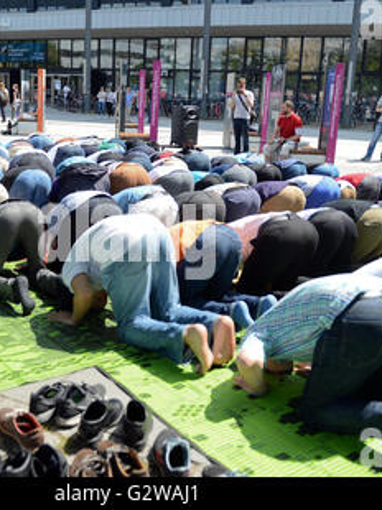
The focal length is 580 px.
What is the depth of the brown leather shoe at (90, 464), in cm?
278.0
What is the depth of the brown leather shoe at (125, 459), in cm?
279.7
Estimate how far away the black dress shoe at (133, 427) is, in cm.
316.0
